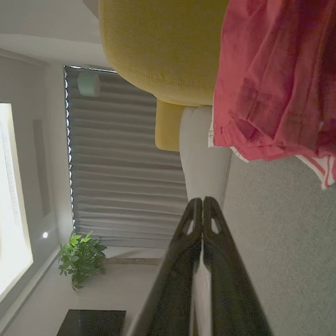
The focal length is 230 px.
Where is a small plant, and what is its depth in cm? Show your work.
Pixel: (81, 256)
Opposite edges: (62, 274), (101, 239)
Size in the image = sqrt((101 - 62)**2 + (274 - 239)**2) = 52 px
Physical size ~ 78.1 cm
Distance from the camera = focal length * physical size / size in the image = 230 * 78.1 / 52 = 345.4 cm
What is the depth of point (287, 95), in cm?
12.4
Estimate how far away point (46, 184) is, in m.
3.573
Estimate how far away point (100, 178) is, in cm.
391.2
